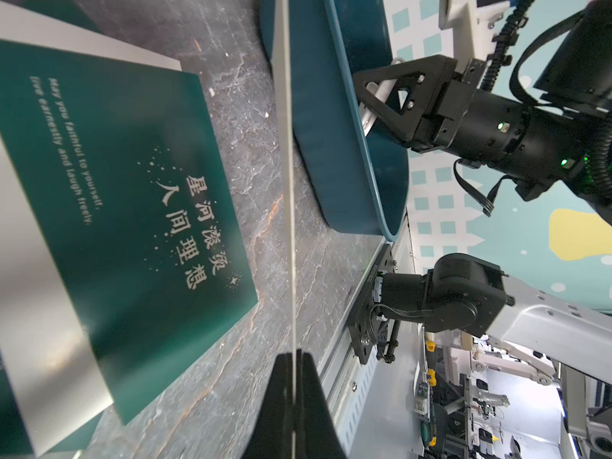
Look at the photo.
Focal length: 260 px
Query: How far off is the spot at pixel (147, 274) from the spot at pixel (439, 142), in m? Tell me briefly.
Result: Close to 0.240 m.
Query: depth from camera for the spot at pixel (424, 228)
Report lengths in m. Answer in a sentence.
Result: That's 0.646 m.
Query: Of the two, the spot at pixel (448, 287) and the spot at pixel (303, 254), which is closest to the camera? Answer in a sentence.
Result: The spot at pixel (303, 254) is in front.
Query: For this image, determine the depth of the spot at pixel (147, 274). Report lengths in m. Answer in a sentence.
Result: I'd estimate 0.116 m.
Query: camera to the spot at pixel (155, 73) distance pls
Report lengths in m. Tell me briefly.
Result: Roughly 0.123 m from the viewpoint.
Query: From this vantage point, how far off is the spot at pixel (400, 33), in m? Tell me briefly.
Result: Around 0.517 m.
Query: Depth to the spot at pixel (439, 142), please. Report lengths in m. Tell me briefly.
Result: 0.230 m or so.
